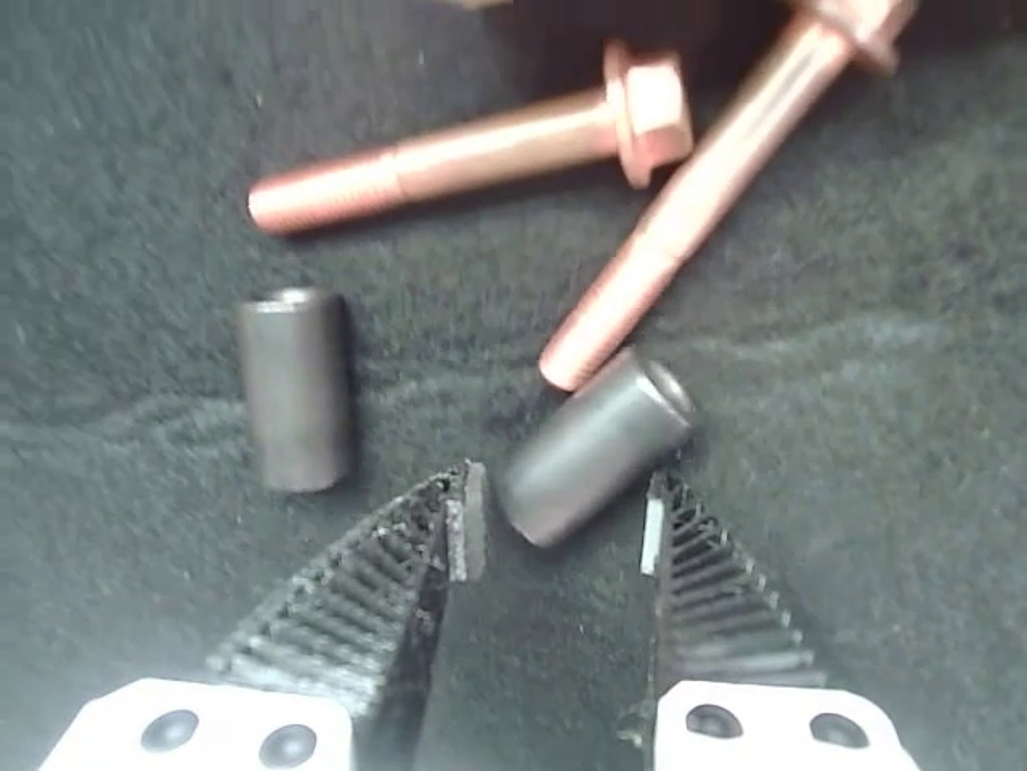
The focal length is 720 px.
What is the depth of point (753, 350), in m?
0.12
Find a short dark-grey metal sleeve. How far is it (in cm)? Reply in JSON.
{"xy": [596, 447], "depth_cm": 12.4}
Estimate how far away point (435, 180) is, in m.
0.12
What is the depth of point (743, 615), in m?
0.09
